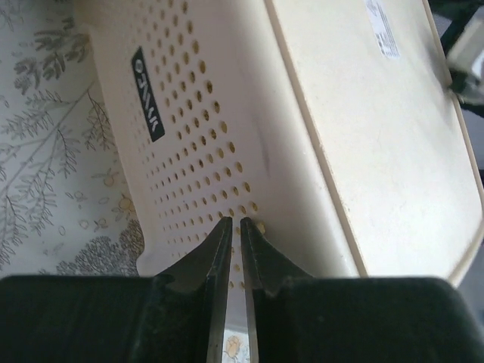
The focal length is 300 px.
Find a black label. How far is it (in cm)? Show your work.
Location: (147, 94)
Edge pixels: (135, 53), (158, 138)
Size in pixels = sqrt((158 - 135)^2 + (138 - 53)^2) = 88 px
Actual size ≈ 5.8 cm
Depth = focal length * actual size / size in pixels = 300 * 5.8 / 88 = 19.8 cm
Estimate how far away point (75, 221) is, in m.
0.232
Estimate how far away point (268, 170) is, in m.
0.130
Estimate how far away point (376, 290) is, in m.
0.033
